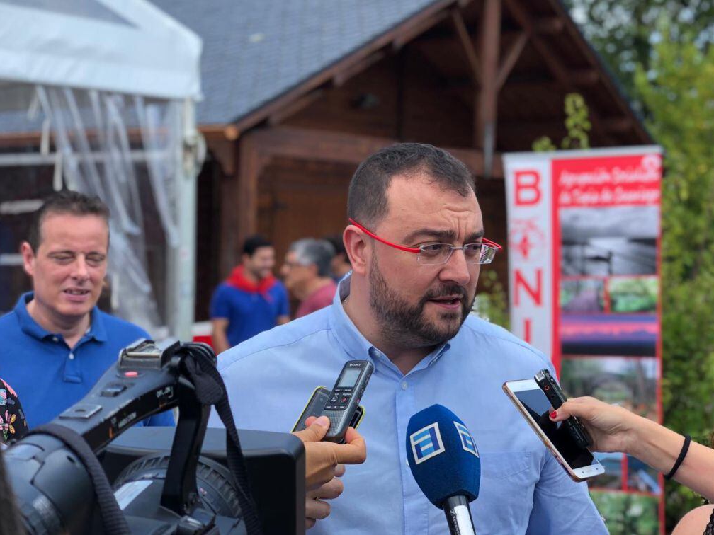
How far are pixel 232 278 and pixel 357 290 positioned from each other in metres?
5.90

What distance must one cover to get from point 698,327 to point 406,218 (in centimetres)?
523

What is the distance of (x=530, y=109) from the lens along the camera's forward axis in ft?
45.4

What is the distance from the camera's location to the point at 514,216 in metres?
6.24

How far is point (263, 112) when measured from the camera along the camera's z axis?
929cm

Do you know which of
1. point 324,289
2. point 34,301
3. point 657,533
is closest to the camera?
point 34,301

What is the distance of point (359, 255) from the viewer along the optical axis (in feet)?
8.17

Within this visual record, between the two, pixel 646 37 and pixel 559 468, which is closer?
pixel 559 468

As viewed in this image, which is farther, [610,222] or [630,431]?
[610,222]

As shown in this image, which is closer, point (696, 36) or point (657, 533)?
point (657, 533)

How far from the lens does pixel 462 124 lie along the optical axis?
47.3ft

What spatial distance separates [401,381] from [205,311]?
32.4ft

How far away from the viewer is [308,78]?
31.2 ft

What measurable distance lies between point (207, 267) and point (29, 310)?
27.1 ft

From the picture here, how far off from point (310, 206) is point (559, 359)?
257 inches

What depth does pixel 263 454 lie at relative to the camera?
1425mm

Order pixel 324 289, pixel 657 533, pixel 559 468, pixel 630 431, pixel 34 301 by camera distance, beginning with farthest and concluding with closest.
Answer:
pixel 324 289
pixel 657 533
pixel 34 301
pixel 559 468
pixel 630 431

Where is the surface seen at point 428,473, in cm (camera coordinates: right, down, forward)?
(13, 38, 182)

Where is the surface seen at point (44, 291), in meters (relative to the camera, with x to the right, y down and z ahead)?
(-1.15, 0.09, 3.60)

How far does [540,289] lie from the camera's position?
242 inches

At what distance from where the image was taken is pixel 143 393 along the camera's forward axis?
1192 mm

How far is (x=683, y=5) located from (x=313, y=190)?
2315 centimetres

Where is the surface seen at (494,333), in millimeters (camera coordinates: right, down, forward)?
(353, 171, 2523)
